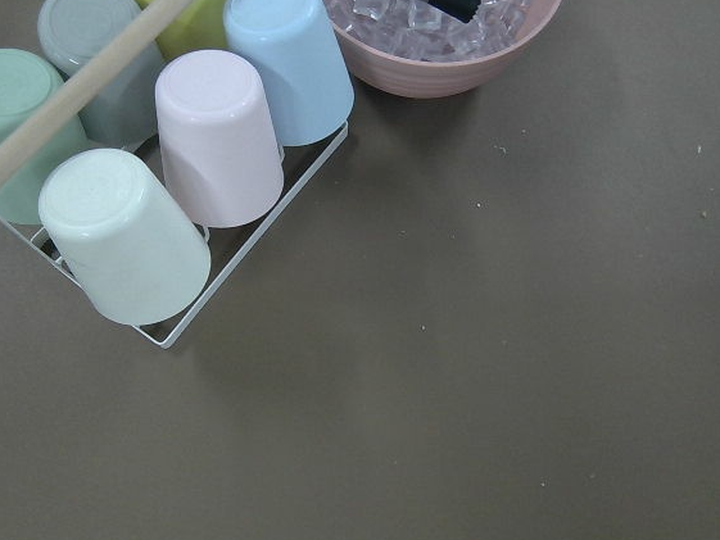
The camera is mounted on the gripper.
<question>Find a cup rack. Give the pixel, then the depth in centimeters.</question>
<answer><254, 235>, 45.2 centimetres</answer>
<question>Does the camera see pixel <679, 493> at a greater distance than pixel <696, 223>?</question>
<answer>nope</answer>
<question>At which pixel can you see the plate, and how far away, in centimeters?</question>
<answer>No plate in view, so I can't say.</answer>
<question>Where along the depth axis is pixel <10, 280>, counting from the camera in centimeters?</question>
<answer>That's 43.8 centimetres.</answer>
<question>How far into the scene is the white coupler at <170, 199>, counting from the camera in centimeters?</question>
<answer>I can't find the white coupler in this picture.</answer>
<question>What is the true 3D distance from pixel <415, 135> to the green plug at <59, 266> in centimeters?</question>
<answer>I don't see any green plug in this image.</answer>
